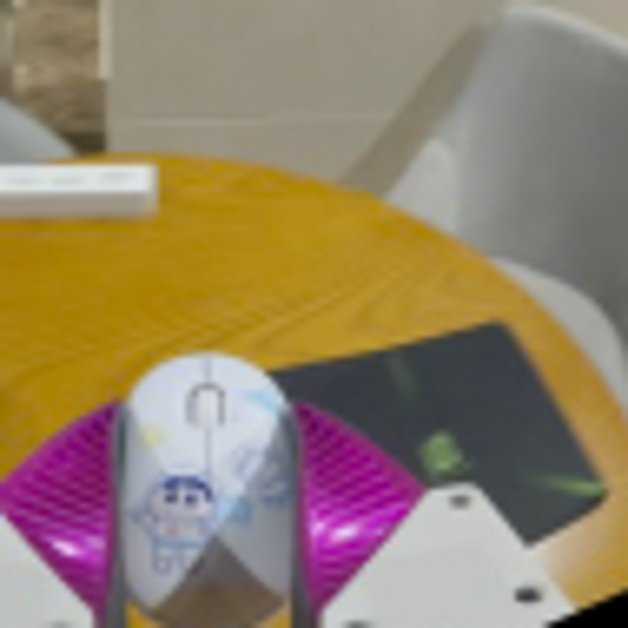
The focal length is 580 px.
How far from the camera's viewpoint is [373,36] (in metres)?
0.955

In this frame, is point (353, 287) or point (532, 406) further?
point (353, 287)

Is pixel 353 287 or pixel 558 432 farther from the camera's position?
pixel 353 287

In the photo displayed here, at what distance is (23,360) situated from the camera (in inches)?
15.49

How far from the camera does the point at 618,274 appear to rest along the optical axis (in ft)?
3.288

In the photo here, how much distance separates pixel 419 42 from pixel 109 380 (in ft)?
2.901

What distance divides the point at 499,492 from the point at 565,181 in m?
0.766

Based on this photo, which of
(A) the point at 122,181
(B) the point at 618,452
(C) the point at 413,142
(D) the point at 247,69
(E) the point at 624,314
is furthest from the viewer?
(C) the point at 413,142

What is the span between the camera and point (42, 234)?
483mm

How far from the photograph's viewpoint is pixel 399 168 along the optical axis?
3.975ft

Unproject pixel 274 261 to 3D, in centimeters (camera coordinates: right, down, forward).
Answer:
(-3.5, -4.7, 51.4)

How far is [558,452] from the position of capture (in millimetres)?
423

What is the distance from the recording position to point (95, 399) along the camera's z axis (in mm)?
388

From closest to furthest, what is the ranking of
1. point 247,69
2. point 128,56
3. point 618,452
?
point 618,452 < point 128,56 < point 247,69

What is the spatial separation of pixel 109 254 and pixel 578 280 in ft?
2.949

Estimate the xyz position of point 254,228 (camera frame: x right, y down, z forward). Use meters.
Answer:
(-0.055, -0.081, 0.540)

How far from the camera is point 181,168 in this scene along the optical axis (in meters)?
0.582

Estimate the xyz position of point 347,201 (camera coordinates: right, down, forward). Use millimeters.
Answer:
(36, -115, 594)

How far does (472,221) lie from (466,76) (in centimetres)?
31.2

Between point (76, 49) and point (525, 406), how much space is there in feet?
9.061

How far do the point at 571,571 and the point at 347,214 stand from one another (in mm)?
400

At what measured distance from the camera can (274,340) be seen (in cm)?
45.6

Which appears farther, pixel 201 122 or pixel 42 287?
pixel 201 122
